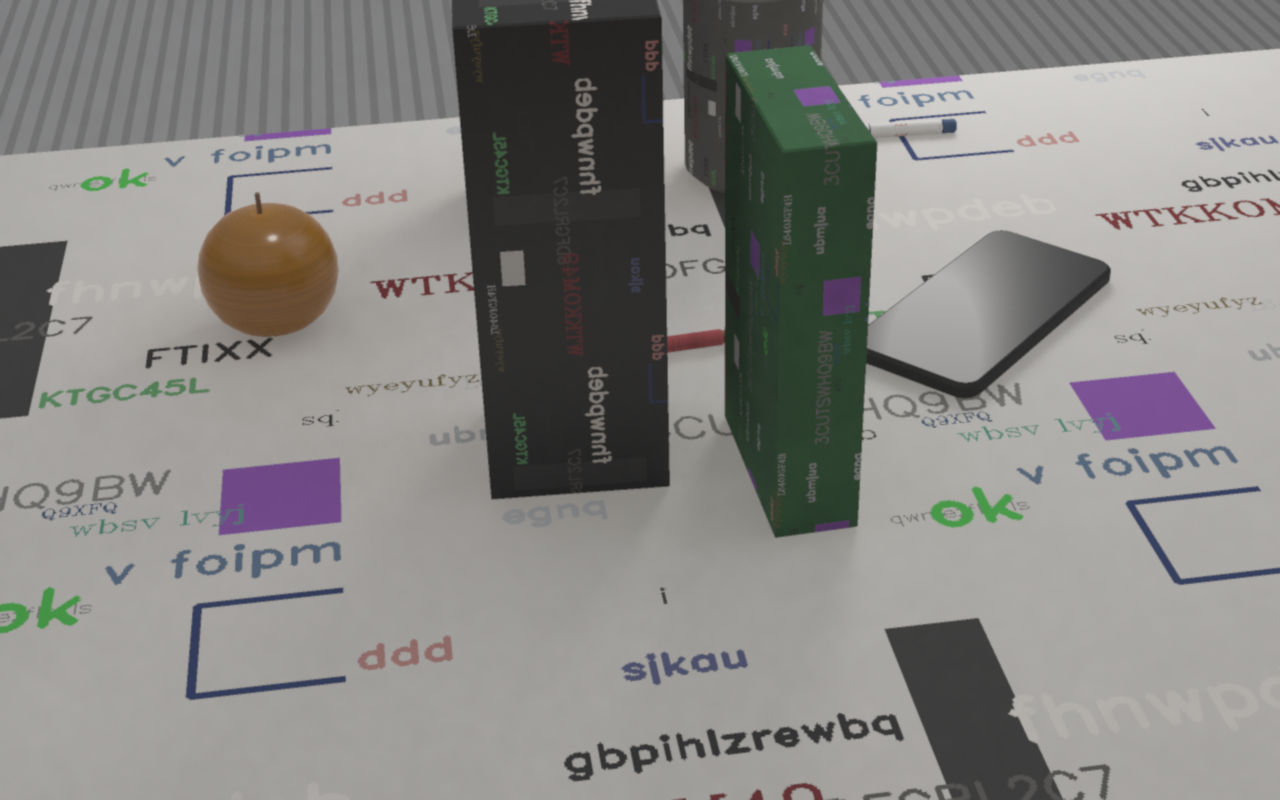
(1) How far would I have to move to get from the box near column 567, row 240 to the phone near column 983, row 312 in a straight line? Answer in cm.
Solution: 25.3 cm.
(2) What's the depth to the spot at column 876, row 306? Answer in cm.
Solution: 90.6 cm.
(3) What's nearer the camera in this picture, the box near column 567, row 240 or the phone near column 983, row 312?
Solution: The box.
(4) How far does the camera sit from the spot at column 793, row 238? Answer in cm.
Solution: 67.9 cm.
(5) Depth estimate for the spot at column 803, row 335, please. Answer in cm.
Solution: 70.3 cm.
